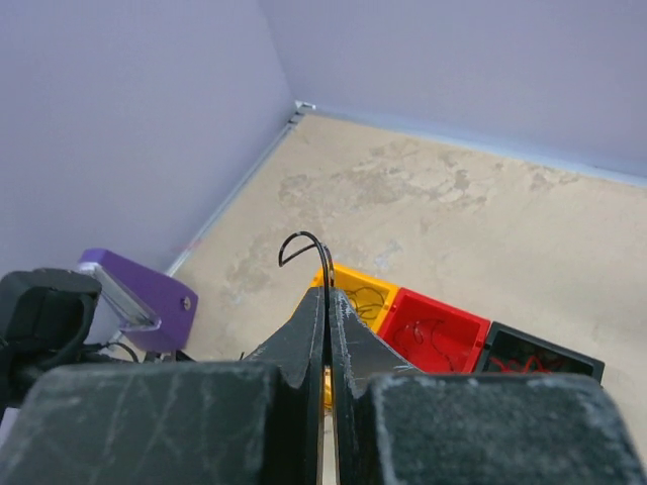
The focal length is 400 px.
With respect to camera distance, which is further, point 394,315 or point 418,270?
point 418,270

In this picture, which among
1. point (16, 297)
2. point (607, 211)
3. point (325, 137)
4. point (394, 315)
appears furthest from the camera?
point (325, 137)

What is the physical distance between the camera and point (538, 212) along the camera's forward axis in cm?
62.9

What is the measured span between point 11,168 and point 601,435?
695 millimetres

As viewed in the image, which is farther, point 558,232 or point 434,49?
point 434,49

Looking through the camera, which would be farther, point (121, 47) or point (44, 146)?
point (121, 47)

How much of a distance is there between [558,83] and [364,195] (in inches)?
13.77

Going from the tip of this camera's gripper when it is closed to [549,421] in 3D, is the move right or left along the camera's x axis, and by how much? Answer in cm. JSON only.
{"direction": "right", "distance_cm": 1.8}

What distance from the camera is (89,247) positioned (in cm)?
66.3

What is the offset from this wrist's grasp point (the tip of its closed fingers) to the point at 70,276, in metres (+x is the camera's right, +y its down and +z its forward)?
(-0.230, 0.007, 0.200)

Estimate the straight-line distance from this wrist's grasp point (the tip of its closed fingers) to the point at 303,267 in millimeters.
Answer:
537

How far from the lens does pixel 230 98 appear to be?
2.635 feet

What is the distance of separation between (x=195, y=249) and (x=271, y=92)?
0.393 m

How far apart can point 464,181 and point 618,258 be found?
25.9 cm

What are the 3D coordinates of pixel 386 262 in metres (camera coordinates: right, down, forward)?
(0.090, 0.022, 0.649)

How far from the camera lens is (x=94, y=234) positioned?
663 mm

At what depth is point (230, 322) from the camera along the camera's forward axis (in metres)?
0.662

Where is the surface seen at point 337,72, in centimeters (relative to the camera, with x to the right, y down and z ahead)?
(1.2, -36.2, 81.4)

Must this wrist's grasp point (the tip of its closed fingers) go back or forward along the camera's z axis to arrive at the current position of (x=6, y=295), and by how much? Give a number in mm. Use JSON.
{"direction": "forward", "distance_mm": 157}

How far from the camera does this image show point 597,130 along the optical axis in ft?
2.006

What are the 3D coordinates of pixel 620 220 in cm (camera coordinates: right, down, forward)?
(43.1, -4.2, 58.7)

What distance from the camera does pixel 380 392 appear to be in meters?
0.033

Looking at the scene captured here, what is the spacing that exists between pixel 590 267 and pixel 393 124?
449 mm

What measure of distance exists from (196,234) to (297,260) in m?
0.260

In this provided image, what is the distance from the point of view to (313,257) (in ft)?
2.264

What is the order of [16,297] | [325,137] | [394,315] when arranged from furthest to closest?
[325,137] → [394,315] → [16,297]

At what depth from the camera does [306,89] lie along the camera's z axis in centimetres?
90.3
